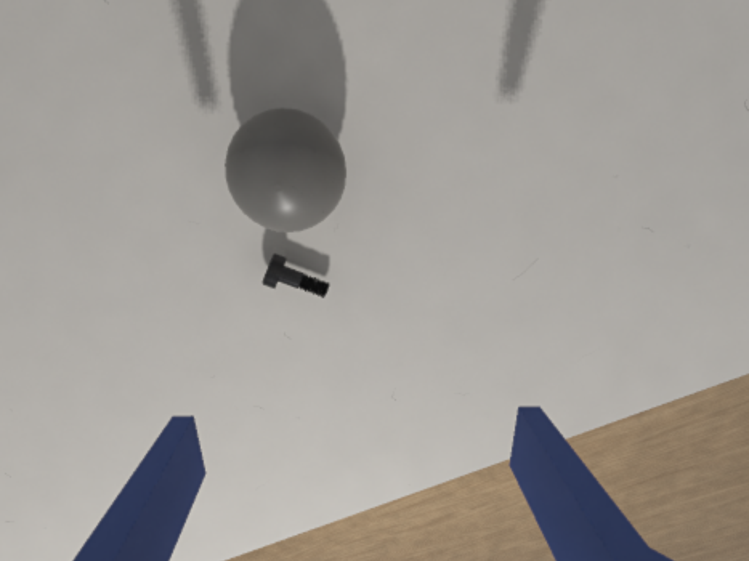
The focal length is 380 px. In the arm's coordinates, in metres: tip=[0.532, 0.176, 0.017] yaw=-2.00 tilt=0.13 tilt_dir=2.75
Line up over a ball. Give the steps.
Ball: pixel (286, 170)
Where the gripper would land: (352, 302)
Error right in the picture ≈ -0.019 m
Error up in the picture ≈ 0.075 m
Picture right, in the arm's axes = (cos(yaw), sin(yaw)) = (cos(-2.00), sin(-2.00)) = (-0.416, -0.909)
Picture up, in the arm's axes = (-sin(yaw), cos(yaw)) = (0.909, -0.416)
Move = error right × picture right + error up × picture up = -0.019 × (-0.416, -0.909) + 0.075 × (0.909, -0.416) = (0.076, -0.014) m
New position = tip + move = (0.532, 0.176) + (0.076, -0.014) = (0.608, 0.162) m
Length of the move = √(0.076² + (-0.014)²) = 0.077 m
Lined up already (within 0.02 m)? 0.077 ≥ 0.02, so no
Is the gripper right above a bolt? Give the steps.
Bolt: pixel (292, 278)
Where the gripper would land: (352, 302)
Error right in the picture ≈ -0.026 m
Error up in the picture ≈ 0.020 m
Picture right, in the arm's axes = (cos(yaw), sin(yaw)) = (cos(-2.00), sin(-2.00)) = (-0.416, -0.909)
Picture up, in the arm's axes = (-sin(yaw), cos(yaw)) = (0.909, -0.416)
Move = error right × picture right + error up × picture up = -0.026 × (-0.416, -0.909) + 0.020 × (0.909, -0.416) = (0.029, 0.015) m
New position = tip + move = (0.532, 0.176) + (0.029, 0.015) = (0.561, 0.191) m
Length of the move = √(0.029² + 0.015²) = 0.033 m
Lined up (within 0.02 m)? 0.033 ≥ 0.02, so no
